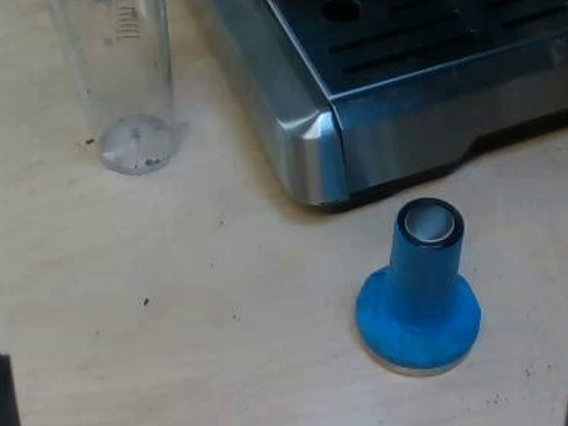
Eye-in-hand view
measured depth of the blue tamper located at (418, 293): 34.3 cm
measured depth of the point at (213, 350): 37.8 cm
measured depth of the point at (331, 26): 42.1 cm
